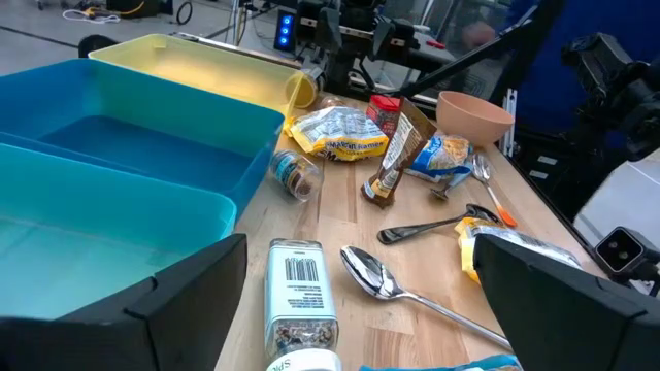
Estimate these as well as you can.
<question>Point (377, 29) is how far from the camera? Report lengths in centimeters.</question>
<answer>50.7 cm</answer>
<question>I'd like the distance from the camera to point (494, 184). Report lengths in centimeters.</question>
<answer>54.0 cm</answer>
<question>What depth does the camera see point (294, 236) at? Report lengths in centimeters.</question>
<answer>32.7 cm</answer>
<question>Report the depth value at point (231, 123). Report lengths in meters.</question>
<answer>0.410 m</answer>
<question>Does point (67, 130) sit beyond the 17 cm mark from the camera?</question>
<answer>Yes</answer>
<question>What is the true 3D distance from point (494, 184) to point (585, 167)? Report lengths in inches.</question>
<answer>18.8 in</answer>
